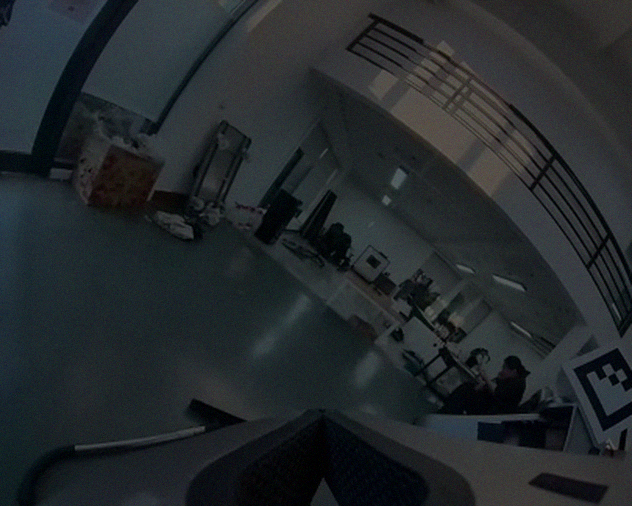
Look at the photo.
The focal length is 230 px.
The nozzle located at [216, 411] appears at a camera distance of 3 ft.
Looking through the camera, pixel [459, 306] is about 22 ft away.
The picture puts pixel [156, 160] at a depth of 6 ft.
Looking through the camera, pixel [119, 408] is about 2 ft away.
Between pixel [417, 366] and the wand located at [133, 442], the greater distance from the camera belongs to pixel [417, 366].
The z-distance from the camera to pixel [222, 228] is 10 ft.
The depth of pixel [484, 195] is 8 ft.
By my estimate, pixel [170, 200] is 8 ft from the camera.
